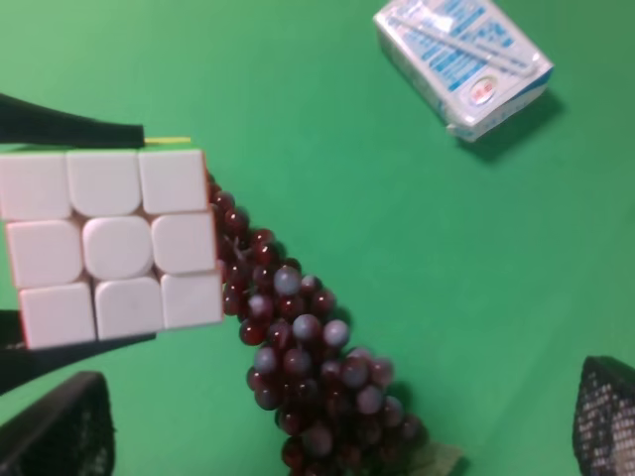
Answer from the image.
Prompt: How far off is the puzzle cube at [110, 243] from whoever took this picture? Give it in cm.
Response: roughly 17.4 centimetres

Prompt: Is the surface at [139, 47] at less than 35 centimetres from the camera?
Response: no

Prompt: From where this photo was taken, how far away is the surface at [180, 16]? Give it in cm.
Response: roughly 49.9 centimetres

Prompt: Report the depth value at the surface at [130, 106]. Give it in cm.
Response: roughly 49.6 centimetres

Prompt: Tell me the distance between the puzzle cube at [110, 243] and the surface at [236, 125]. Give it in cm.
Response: roughly 31.2 centimetres

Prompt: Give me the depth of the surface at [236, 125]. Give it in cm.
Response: roughly 47.2 centimetres

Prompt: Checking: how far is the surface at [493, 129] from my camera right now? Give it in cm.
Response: roughly 42.4 centimetres

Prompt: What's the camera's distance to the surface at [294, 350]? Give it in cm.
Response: roughly 38.3 centimetres

